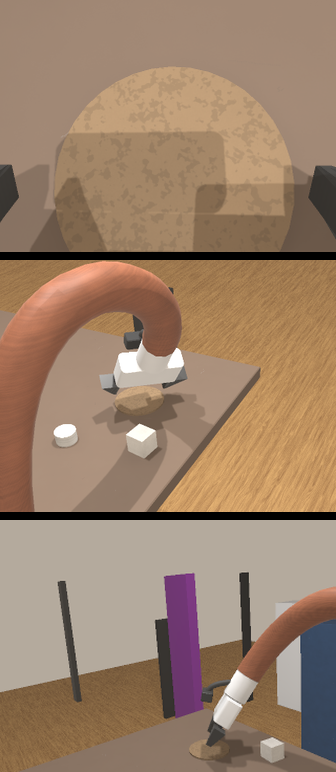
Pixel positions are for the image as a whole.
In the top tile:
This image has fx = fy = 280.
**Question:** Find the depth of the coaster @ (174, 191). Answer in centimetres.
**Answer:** 12.1

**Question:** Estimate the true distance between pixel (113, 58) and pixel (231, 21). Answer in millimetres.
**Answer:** 61

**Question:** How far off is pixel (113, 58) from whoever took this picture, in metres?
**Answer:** 0.141

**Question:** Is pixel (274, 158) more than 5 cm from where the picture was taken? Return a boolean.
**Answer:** true

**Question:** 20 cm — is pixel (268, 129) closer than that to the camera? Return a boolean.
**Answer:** true

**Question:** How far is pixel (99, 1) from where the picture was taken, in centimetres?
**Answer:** 14.8

